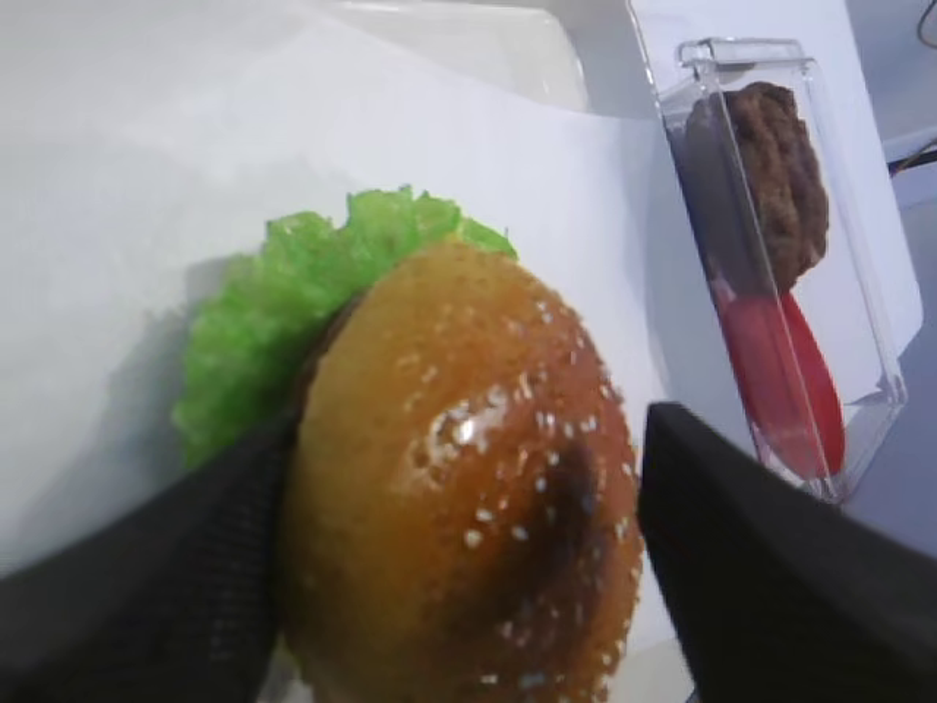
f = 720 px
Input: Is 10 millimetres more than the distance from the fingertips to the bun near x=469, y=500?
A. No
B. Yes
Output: A
